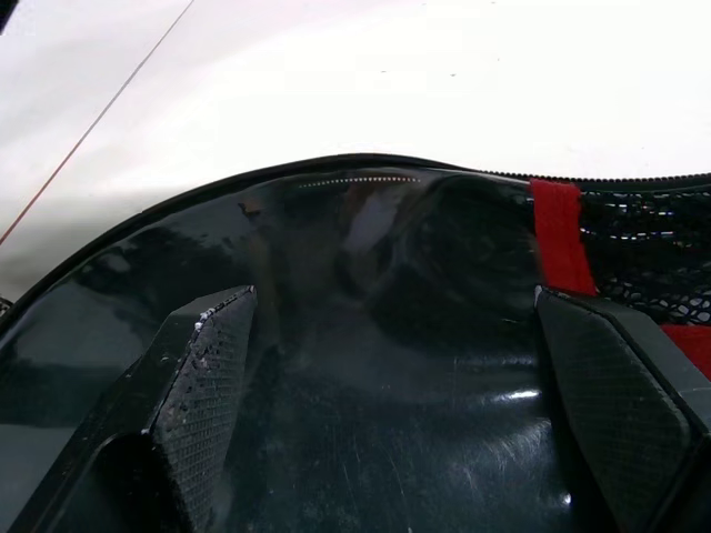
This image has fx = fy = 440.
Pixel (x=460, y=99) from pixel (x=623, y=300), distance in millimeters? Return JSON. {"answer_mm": 115}
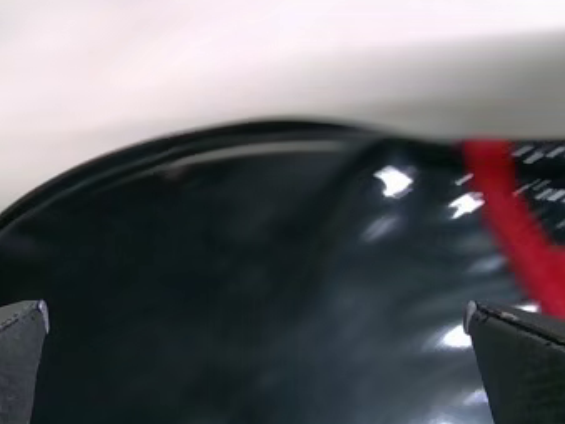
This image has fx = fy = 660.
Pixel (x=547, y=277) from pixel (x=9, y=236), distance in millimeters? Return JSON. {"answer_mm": 146}
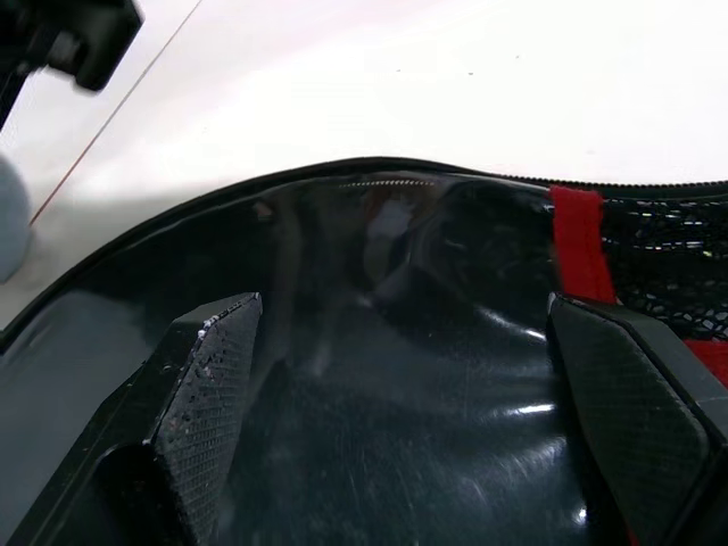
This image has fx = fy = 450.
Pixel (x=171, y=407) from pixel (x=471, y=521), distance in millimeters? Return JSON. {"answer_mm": 58}
